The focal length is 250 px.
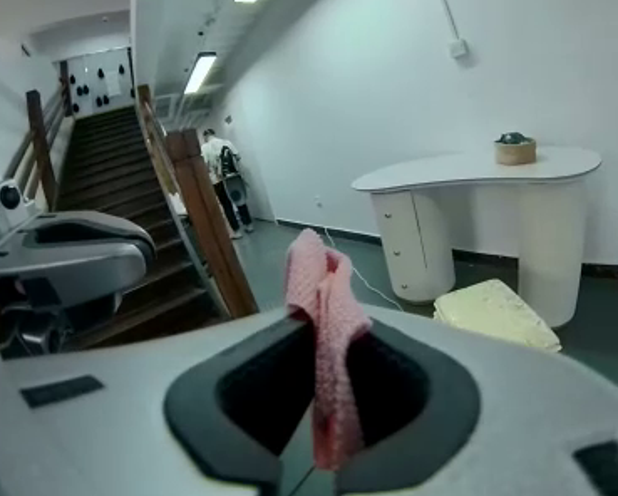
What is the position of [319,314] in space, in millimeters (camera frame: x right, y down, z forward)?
(4, 28, 108)

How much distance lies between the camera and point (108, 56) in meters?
4.208

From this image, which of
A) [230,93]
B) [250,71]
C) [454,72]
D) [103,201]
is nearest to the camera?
[454,72]

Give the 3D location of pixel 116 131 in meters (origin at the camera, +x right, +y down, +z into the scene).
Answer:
(-3.011, -1.576, 3.069)

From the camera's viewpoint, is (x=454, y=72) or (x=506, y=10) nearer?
(x=506, y=10)

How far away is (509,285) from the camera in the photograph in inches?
49.06

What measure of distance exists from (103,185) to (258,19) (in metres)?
2.553

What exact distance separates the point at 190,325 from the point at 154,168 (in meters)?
1.951

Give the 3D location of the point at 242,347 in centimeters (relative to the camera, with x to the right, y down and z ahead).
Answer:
(-2.2, 3.4, 8.6)

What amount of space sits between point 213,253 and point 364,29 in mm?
1752

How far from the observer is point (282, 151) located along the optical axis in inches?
109.65

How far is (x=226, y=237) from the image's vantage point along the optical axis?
4.520 ft

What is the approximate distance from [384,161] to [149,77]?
289.9 cm

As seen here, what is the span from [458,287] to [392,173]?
80.9 cm

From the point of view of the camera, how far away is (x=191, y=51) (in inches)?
91.81

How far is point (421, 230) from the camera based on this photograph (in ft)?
3.991

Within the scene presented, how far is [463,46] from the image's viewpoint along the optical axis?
883mm

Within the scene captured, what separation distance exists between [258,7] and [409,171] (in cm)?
241.8

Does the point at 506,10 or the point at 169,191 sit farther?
the point at 169,191

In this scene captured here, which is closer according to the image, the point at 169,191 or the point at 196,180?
the point at 196,180

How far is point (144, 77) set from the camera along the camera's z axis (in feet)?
7.328

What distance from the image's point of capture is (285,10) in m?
1.669

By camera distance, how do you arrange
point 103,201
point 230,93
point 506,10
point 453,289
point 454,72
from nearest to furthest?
1. point 506,10
2. point 454,72
3. point 453,289
4. point 103,201
5. point 230,93
